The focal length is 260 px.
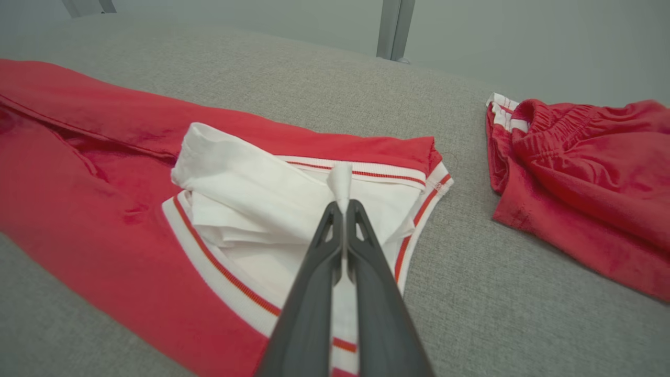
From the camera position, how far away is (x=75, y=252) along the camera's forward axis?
0.145 m

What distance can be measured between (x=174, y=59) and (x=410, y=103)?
31.6cm

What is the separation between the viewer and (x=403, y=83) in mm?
297

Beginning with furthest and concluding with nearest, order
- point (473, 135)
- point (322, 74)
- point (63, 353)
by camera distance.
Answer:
point (322, 74) → point (473, 135) → point (63, 353)

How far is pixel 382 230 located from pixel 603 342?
13.0cm

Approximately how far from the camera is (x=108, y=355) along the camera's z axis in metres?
0.128

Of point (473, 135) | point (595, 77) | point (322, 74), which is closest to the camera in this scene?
point (473, 135)

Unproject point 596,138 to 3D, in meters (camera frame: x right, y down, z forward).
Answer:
(0.203, -0.037, 0.191)

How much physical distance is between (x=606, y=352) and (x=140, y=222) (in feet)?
0.887

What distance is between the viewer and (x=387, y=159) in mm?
176

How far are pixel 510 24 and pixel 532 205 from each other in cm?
53.8

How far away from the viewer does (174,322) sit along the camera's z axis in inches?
5.00

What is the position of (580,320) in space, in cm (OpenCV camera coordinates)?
(13.4, 7.2, 13.2)

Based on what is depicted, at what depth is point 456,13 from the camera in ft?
1.733

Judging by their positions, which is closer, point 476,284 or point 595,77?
point 476,284

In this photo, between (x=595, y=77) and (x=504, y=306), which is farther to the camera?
(x=595, y=77)

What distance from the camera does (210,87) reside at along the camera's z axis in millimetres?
282

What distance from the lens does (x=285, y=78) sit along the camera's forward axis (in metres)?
0.295

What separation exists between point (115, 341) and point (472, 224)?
21.7 centimetres

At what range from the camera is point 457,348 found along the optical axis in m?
0.125

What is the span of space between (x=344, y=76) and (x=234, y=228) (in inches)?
9.30

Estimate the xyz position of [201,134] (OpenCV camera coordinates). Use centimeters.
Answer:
(-7.1, -2.8, 13.8)

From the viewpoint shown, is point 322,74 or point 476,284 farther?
point 322,74
